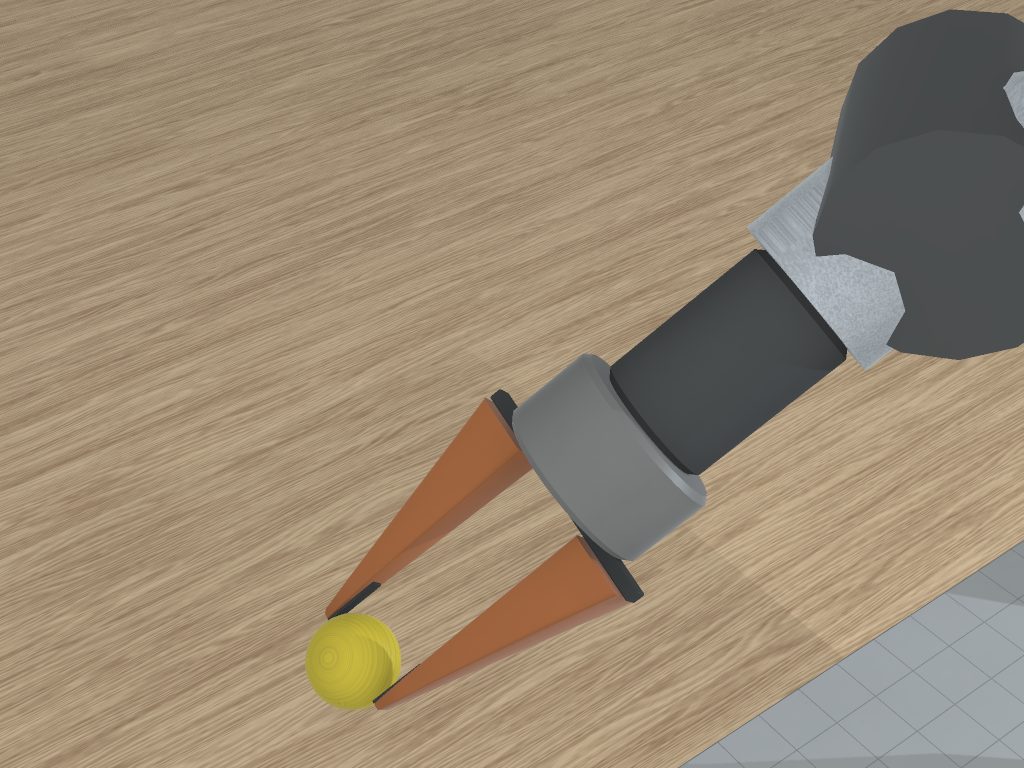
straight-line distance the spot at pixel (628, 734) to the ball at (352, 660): 1.44 m
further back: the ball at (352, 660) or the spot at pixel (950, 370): the spot at pixel (950, 370)
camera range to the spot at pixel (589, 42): 3.76 m
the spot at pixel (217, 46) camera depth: 3.87 m
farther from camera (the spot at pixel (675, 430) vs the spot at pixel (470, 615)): the spot at pixel (470, 615)
